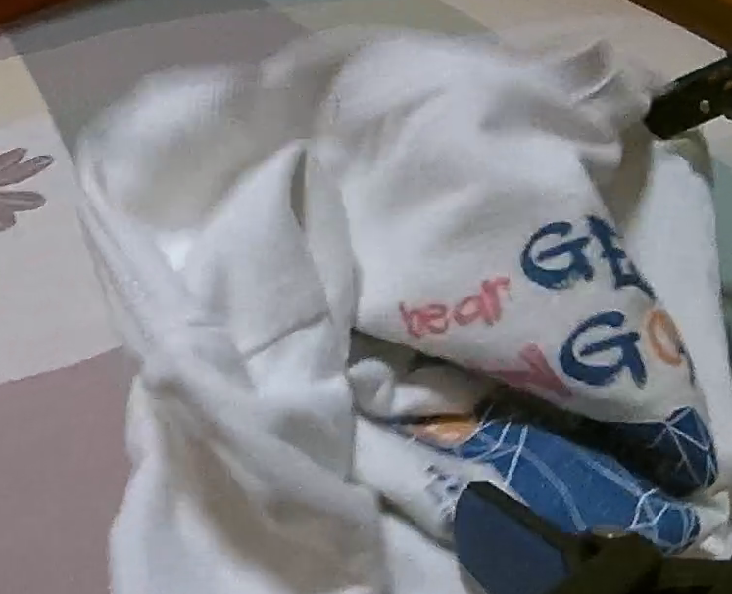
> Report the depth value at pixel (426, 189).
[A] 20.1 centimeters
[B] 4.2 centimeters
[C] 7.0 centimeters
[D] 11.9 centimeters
A
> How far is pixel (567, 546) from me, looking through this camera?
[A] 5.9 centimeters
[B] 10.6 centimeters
B
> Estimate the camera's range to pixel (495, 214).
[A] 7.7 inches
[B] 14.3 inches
A
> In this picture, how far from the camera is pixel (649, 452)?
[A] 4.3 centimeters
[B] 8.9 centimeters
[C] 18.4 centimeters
C
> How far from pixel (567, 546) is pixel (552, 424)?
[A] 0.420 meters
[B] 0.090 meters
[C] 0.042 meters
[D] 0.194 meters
B
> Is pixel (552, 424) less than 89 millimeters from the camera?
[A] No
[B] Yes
A
